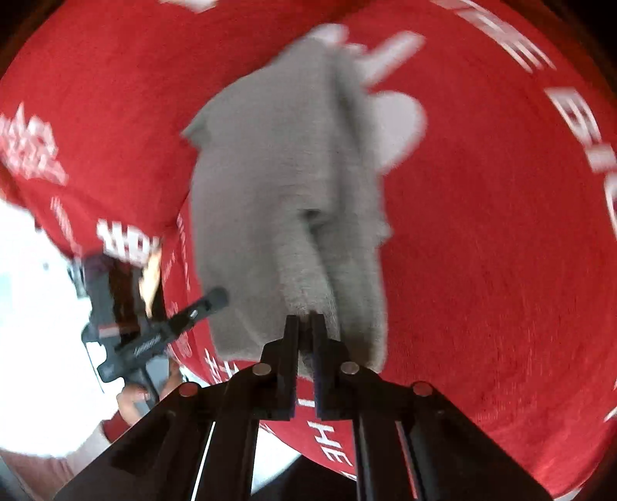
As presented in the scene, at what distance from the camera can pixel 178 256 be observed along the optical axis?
1.888ft

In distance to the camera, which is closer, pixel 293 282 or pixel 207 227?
pixel 293 282

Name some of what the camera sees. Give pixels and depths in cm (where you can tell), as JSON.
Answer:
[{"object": "grey garment", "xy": [285, 185], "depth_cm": 13.9}, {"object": "red blanket", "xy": [482, 251], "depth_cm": 8.4}, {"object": "white lettering", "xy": [571, 112]}]

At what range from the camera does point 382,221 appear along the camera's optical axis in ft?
0.395

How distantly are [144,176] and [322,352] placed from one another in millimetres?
393

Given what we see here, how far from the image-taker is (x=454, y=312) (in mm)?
95

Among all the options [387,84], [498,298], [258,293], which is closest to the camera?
[498,298]

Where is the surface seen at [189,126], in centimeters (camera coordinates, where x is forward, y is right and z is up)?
(23.5, -14.0, 16.7)

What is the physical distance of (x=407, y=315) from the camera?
11.5 centimetres

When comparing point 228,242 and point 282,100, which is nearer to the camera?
point 282,100

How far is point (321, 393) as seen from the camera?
7.4cm

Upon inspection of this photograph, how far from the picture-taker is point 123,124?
0.618ft

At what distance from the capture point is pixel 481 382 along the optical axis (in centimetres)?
8.0

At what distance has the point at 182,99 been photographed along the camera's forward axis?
7.52 inches

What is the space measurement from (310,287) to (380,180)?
7.1cm

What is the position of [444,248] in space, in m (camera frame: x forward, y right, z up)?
(0.098, 0.067, 0.006)

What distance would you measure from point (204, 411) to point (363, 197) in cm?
12.2
